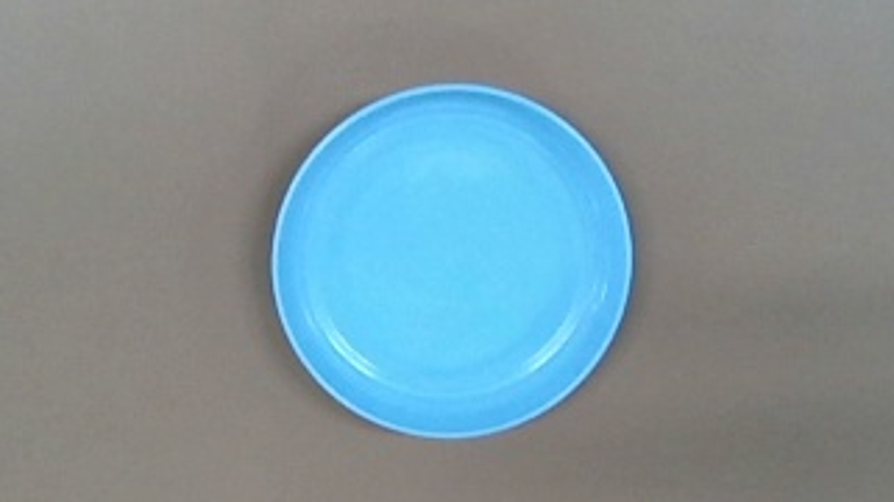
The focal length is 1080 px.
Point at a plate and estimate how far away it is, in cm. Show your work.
Pixel: (449, 235)
Opposite edges: (274, 260), (630, 260)
Apparent size = 630 - 274 = 356 px
Real size: about 19.7 cm
Depth = focal length * real size / apparent size = 1080 * 19.7 / 356 = 59.8 cm
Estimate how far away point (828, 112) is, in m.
0.60
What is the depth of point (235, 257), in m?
0.61
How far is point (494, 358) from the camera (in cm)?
61.7
